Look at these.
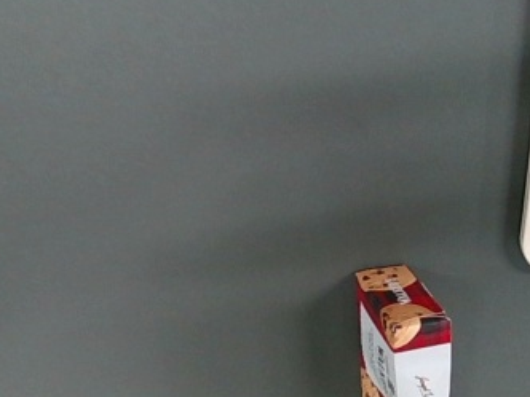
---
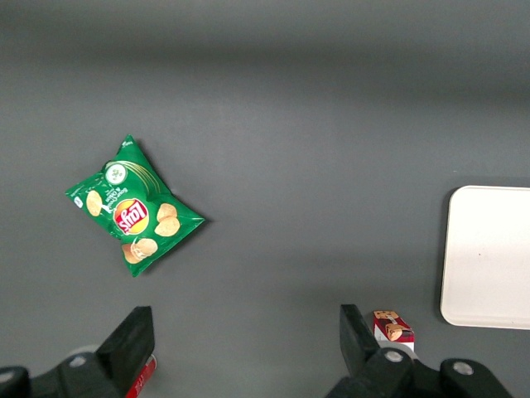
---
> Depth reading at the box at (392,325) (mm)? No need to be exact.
559
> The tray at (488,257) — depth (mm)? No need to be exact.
606
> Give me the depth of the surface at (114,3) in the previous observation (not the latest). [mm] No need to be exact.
396
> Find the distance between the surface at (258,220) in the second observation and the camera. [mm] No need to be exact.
606
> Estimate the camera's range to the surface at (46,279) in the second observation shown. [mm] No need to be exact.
623
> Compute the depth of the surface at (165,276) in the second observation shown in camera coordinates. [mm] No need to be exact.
618
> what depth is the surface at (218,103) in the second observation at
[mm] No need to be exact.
590
